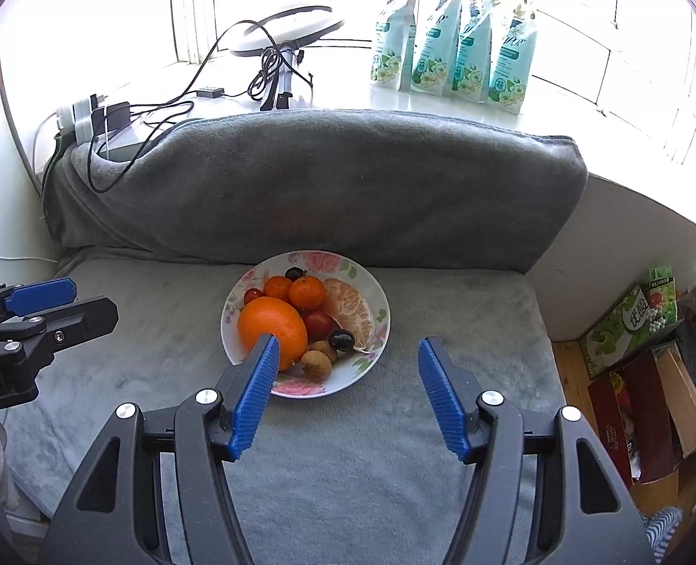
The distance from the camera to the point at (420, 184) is 27.1 cm.
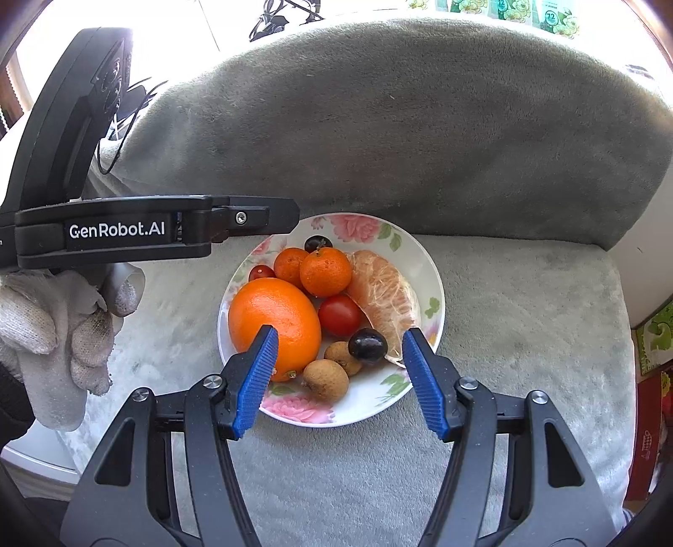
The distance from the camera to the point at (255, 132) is 17.3 cm.
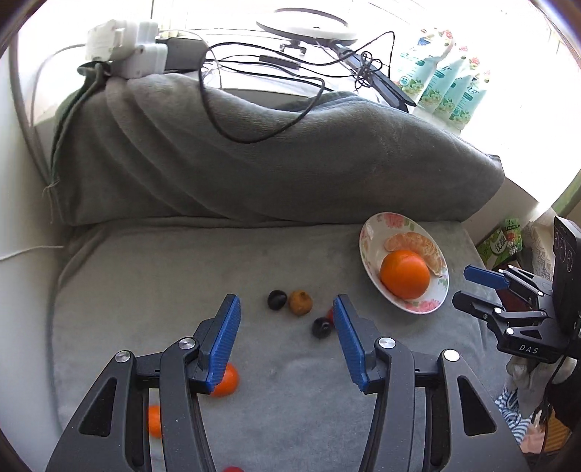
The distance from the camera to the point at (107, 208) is 21.9 cm.
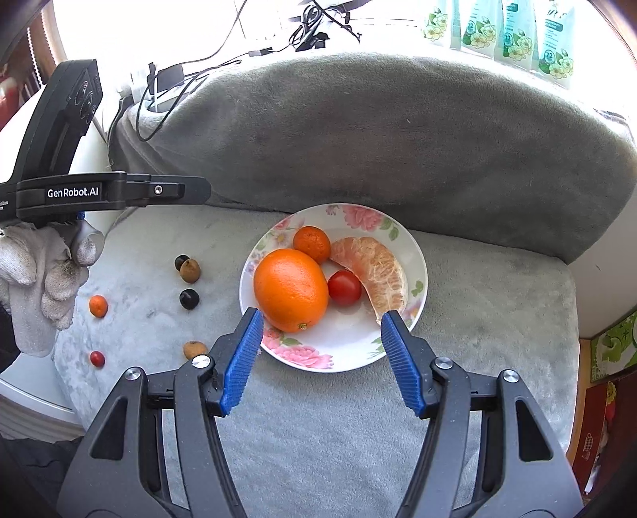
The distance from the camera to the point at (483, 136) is 15.0 cm.
